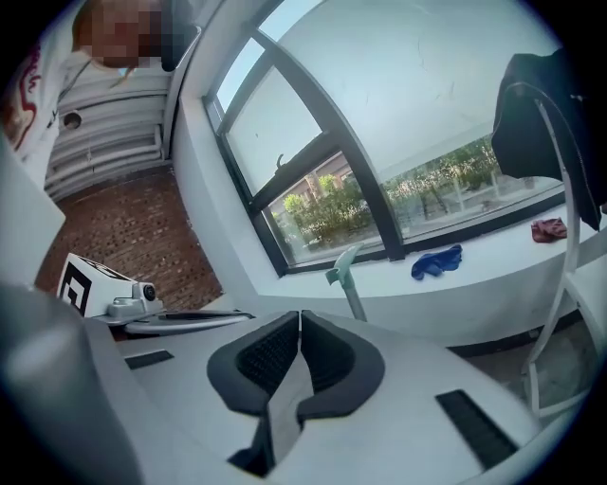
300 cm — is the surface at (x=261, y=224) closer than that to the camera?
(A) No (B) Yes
(B)
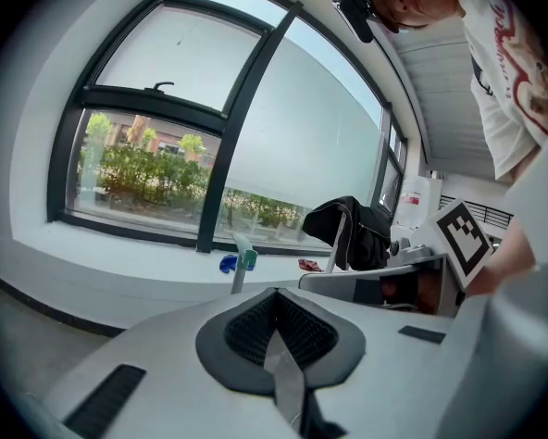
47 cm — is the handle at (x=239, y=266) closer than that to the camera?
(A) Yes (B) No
(A)
